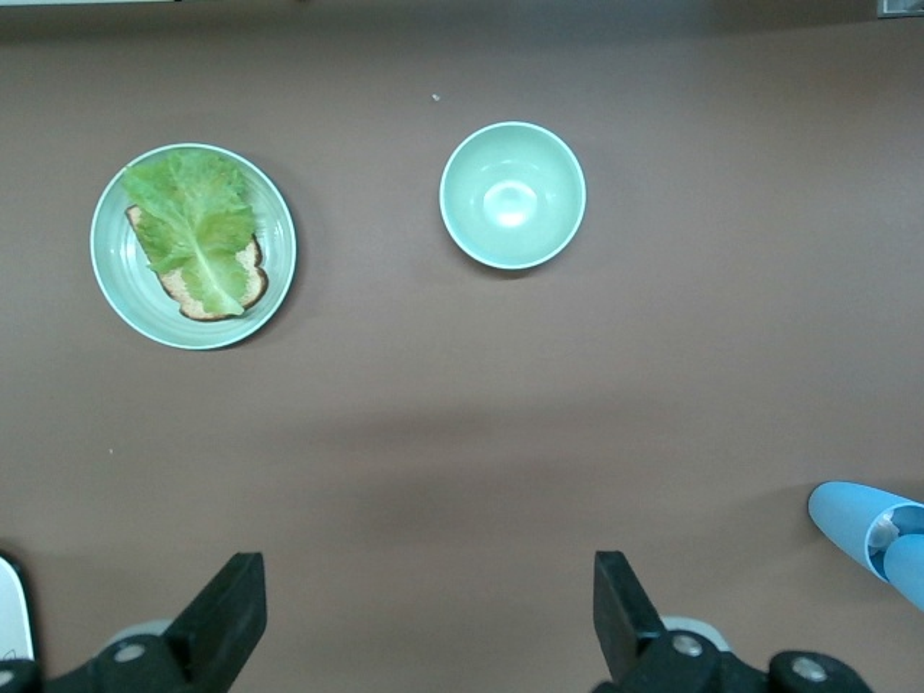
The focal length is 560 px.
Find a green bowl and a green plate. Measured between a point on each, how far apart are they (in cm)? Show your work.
Green bowl: pixel (511, 186), depth ≈ 55.5 cm
Green plate: pixel (133, 289), depth ≈ 55.6 cm
Offset across the image ≈ 39.2 cm
Depth offset = 55.6 − 55.5 = 0.1 cm
Distance = √(offset across the image² + depth offset²) = √(39.2² + 0.1²) = 39.2 cm
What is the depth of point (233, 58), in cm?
55.5
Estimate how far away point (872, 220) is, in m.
0.58
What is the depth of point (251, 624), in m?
0.14
